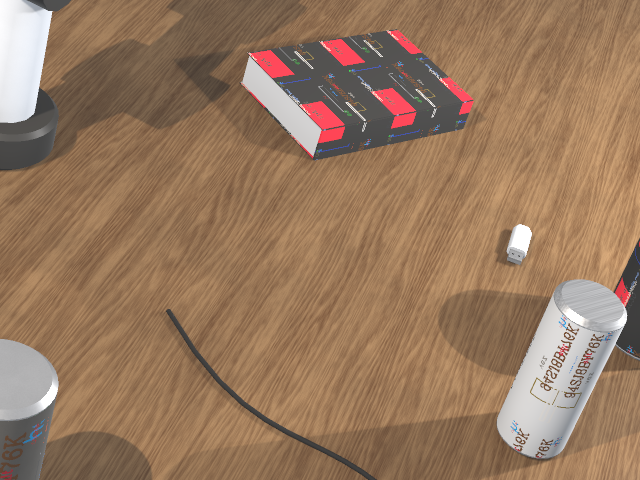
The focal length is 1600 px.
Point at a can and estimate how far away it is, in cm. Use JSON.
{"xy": [561, 368], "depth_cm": 110.3}
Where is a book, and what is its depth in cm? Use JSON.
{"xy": [355, 93], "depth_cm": 142.4}
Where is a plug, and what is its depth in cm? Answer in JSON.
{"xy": [518, 243], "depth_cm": 134.7}
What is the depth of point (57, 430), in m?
1.062
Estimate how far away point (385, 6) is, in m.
1.634
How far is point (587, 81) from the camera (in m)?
1.618
